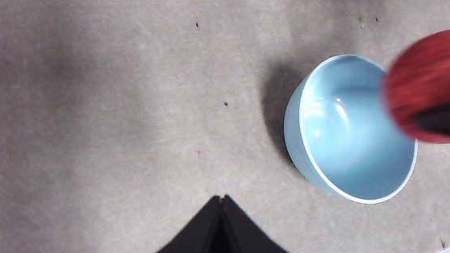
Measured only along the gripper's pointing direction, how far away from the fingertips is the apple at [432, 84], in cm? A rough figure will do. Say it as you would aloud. ten centimetres
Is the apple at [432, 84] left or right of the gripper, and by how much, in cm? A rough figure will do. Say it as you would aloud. twelve centimetres right
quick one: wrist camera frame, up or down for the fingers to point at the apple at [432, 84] up
